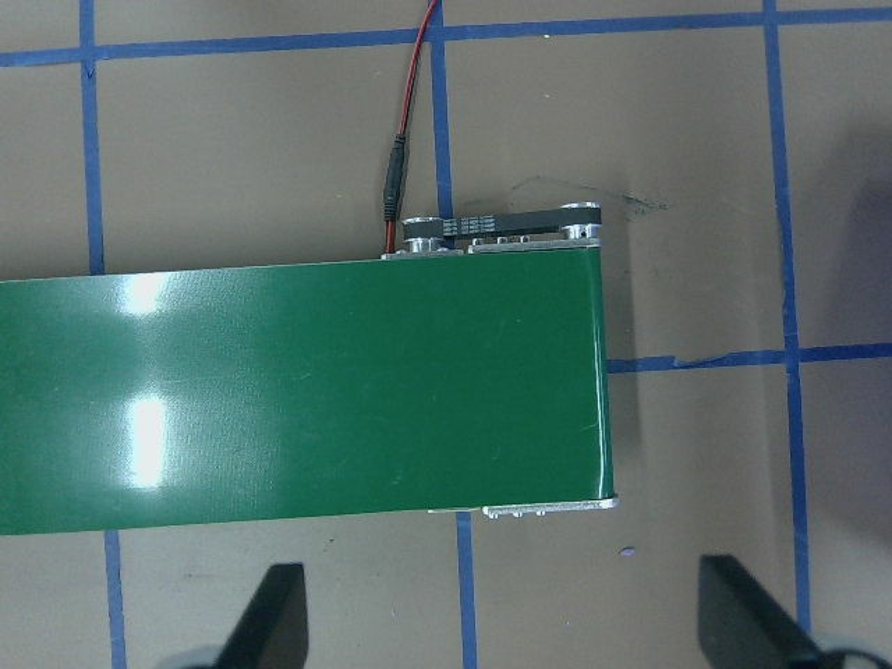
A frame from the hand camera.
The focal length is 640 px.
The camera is 44.9 cm above the work surface.
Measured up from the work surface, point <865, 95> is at 0.0 cm.
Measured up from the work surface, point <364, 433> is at 6.7 cm.
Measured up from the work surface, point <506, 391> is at 6.7 cm.
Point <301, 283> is 6.6 cm above the work surface.
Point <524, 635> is 0.0 cm above the work surface.
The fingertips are 29.0 cm off the work surface.
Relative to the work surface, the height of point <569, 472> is 6.8 cm.
